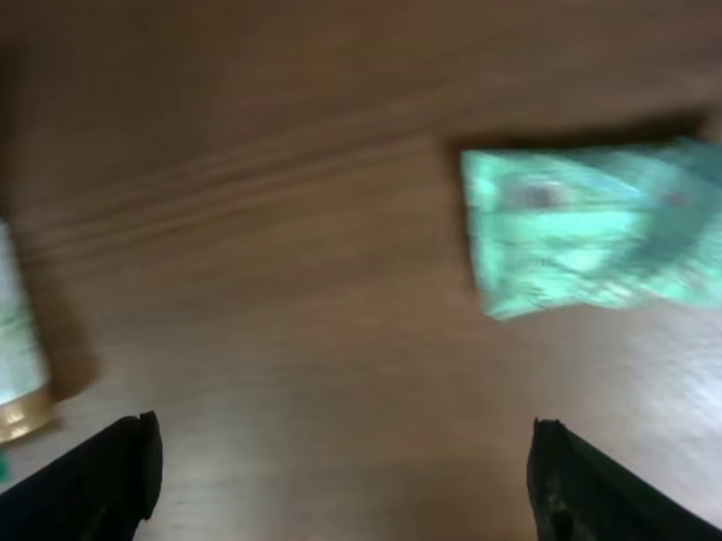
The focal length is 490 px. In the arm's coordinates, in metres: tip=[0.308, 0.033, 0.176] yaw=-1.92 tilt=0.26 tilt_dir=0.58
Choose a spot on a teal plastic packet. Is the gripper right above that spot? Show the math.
Teal plastic packet: at (614, 226)
Spot straight below the gripper: (403, 243)
Gap right in the picture ≈ 0.095 m
Gap up in the picture ≈ 0.021 m
Picture right, in the arm's axes = (cos(yaw), sin(yaw)) = (cos(-1.92), sin(-1.92)) = (-0.342, -0.940)
Picture up, in the arm's axes = (-sin(yaw), cos(yaw)) = (0.940, -0.342)
Move = gap right * picture right + gap up * picture up = 0.095 * (-0.342, -0.940) + 0.021 * (0.940, -0.342) = (-0.013, -0.096) m
New position = tip + move = (0.308, 0.033) + (-0.013, -0.096) = (0.295, -0.063) m
Length of the move = sqrt((-0.013)^2 + (-0.096)^2) = 0.097 m
Lined up (within 0.02 m)? 0.097 >= 0.02, so no
